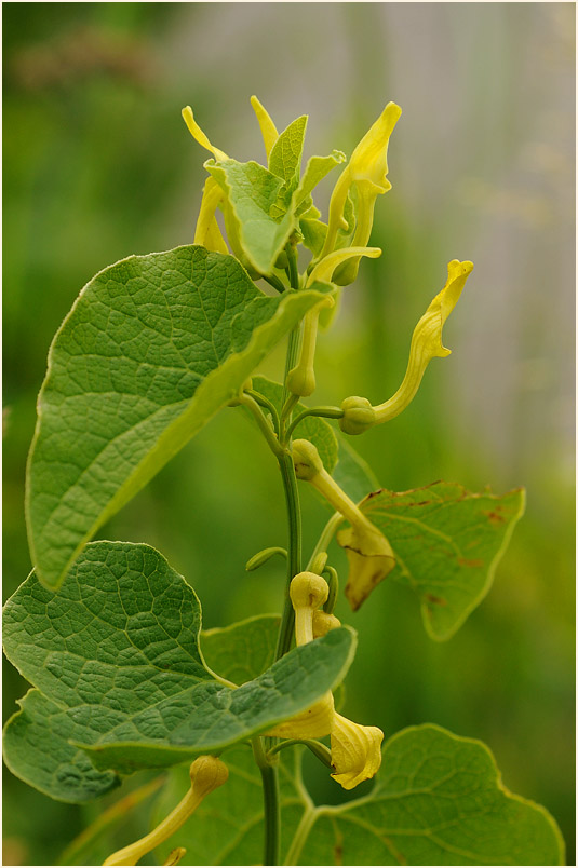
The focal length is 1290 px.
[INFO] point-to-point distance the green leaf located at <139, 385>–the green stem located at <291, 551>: 0.03 m
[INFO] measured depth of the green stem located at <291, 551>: 0.19 m
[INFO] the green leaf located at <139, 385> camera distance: 0.17 m
